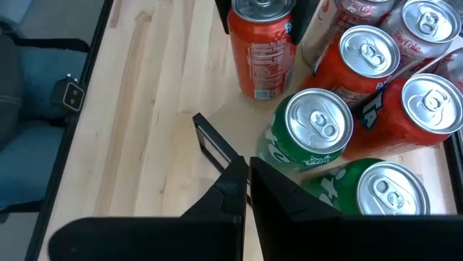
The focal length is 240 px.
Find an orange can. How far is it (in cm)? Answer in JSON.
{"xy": [357, 65], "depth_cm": 20.4}
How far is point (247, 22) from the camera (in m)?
0.189
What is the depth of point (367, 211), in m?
0.166
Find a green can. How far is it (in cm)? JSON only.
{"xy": [304, 138], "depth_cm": 18.1}
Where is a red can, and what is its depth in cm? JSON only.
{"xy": [409, 119], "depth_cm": 19.4}
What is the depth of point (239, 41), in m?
0.204
